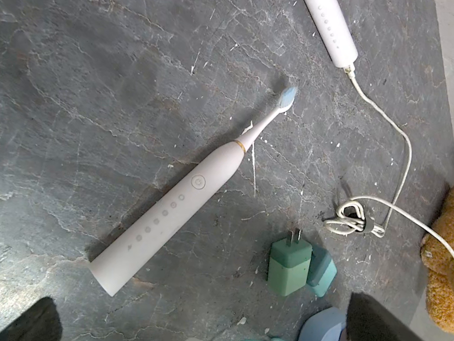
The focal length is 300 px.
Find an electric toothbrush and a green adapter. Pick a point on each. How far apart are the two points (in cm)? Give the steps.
Electric toothbrush: pixel (116, 264), depth ~ 18.8 cm
Green adapter: pixel (291, 253), depth ~ 30.0 cm
Gap across the image ~ 14.6 cm
Depth gap = 30.0 - 18.8 = 11.2 cm
Straight-line distance = sqrt(gap across the image**2 + depth gap**2) = sqrt(14.6**2 + 11.2**2) = 18.4 cm
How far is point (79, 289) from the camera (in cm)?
19.9
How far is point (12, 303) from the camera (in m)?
0.18
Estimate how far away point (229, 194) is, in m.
0.27
